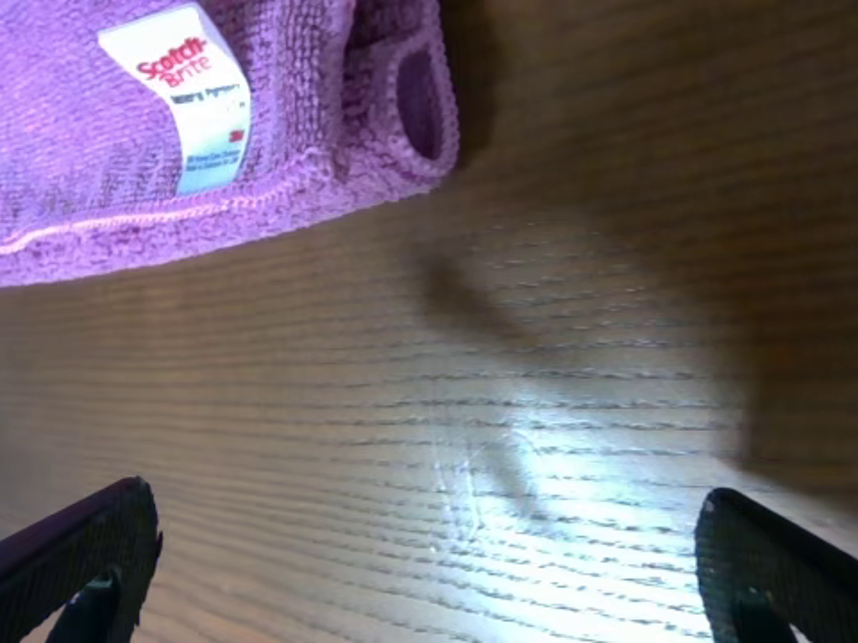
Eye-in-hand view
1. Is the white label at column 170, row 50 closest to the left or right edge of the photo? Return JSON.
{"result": "left"}
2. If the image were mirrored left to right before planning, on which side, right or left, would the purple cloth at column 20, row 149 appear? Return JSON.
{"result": "right"}
